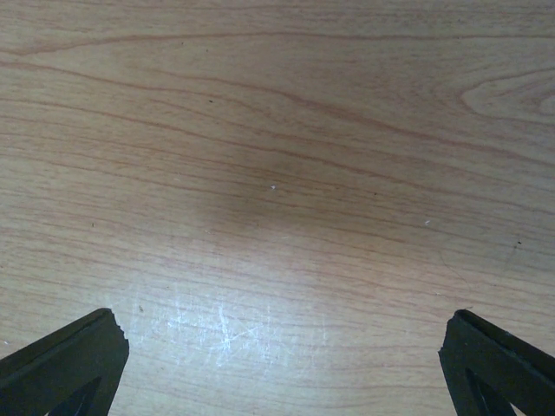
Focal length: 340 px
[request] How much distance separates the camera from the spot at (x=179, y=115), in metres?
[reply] 0.129
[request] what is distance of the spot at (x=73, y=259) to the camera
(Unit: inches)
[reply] 5.6
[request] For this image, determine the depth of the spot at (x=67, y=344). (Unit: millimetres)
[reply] 70
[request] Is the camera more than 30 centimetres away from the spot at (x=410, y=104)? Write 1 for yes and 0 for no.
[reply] 0
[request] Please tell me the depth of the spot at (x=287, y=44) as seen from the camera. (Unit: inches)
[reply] 4.8
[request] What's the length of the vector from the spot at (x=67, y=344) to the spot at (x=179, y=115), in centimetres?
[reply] 8.7
